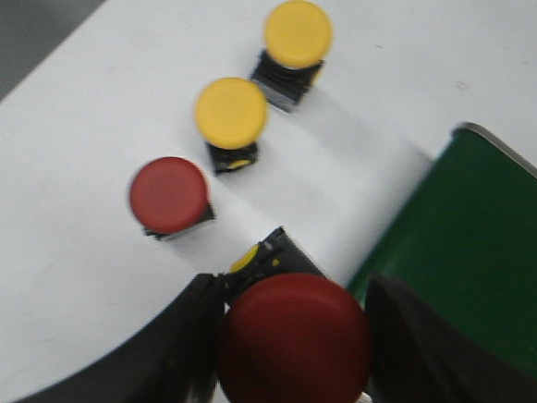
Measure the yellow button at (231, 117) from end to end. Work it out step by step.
True size ≈ 3.8 cm
Opposite edges: (231, 78), (231, 149)
Size in pixels = 149 − 78 = 71 px
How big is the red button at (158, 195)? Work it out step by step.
True size ≈ 3.7 cm
Opposite edges: (129, 195), (207, 195)
Size in pixels = 207 − 129 = 78 px
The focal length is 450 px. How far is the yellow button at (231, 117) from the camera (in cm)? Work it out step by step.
Depth = focal length × true size ÷ size in pixels = 450 × 3.8 ÷ 71 = 24.1 cm
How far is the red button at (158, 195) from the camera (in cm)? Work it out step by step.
Depth = focal length × true size ÷ size in pixels = 450 × 3.7 ÷ 78 = 21.3 cm
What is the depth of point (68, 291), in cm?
28.0
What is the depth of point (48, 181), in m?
0.288
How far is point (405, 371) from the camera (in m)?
0.092
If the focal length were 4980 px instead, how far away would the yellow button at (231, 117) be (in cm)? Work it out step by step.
Depth = focal length × true size ÷ size in pixels = 4980 × 3.8 ÷ 71 = 266.5 cm
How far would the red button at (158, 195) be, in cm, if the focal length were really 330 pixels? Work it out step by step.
Depth = focal length × true size ÷ size in pixels = 330 × 3.7 ÷ 78 = 15.7 cm
